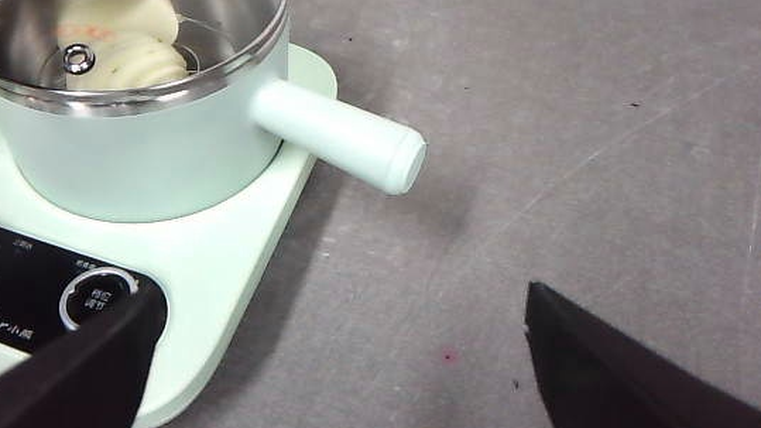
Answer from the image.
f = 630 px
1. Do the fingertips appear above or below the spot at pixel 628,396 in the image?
above
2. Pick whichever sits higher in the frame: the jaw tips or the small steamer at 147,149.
the small steamer at 147,149
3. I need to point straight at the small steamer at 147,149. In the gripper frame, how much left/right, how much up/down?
left 8.7 cm and down 3.0 cm
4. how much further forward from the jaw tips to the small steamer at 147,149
~16.4 cm
